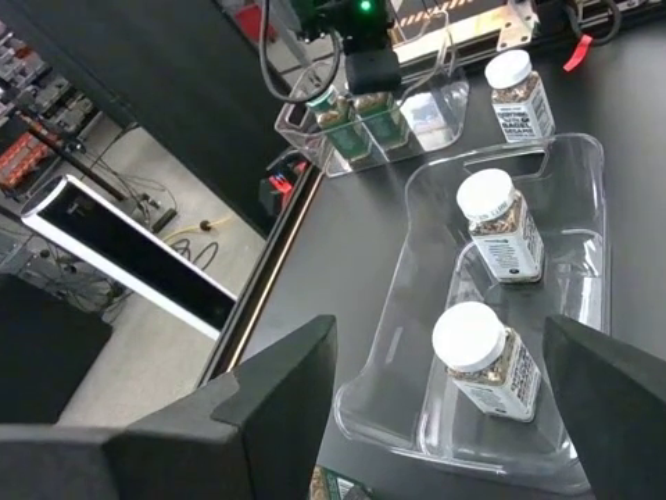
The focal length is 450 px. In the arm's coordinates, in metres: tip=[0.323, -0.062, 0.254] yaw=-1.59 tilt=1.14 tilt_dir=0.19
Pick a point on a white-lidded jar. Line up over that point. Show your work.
White-lidded jar: pixel (482, 352)
Going straight down, the gripper lands: below the picture
Gap right in the picture ≈ -0.028 m
Gap up in the picture ≈ 0.082 m
Picture right, in the arm's axes = (cos(yaw), sin(yaw)) = (cos(-1.59), sin(-1.59)) = (-0.019, -1.000)
Picture up, in the arm's axes = (-sin(yaw), cos(yaw)) = (1.000, -0.019)
Move = gap right × picture right + gap up × picture up = -0.028 × (-0.019, -1.000) + 0.082 × (1.000, -0.019) = (0.083, 0.026) m
New position = tip + move = (0.323, -0.062) + (0.083, 0.026) = (0.406, -0.036) m
Length of the move = √(0.083² + 0.026²) = 0.087 m
Lined up to begin with (within 0.02 m)? 0.087 ≥ 0.02, so no
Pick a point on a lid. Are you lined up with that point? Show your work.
Lid: pixel (469, 328)
Going straight down, the gripper lands: below the picture
Gap right in the picture ≈ -0.033 m
Gap up in the picture ≈ 0.099 m
Picture right, in the arm's axes = (cos(yaw), sin(yaw)) = (cos(-1.59), sin(-1.59)) = (-0.019, -1.000)
Picture up, in the arm's axes = (-sin(yaw), cos(yaw)) = (1.000, -0.019)
Move = gap right × picture right + gap up × picture up = -0.033 × (-0.019, -1.000) + 0.099 × (1.000, -0.019) = (0.100, 0.031) m
New position = tip + move = (0.323, -0.062) + (0.100, 0.031) = (0.423, -0.031) m
Length of the move = √(0.100² + 0.031²) = 0.105 m
Lined up (within 0.02 m)? 0.105 ≥ 0.02, so no
